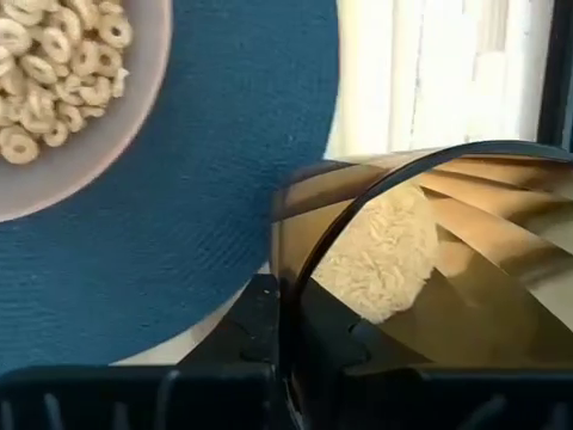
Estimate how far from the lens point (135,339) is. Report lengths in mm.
232 mm
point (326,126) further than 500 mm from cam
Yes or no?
No
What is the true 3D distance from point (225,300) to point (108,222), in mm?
88 mm
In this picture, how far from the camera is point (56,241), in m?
0.208 m
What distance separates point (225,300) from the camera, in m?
0.248 m
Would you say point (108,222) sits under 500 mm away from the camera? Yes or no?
Yes
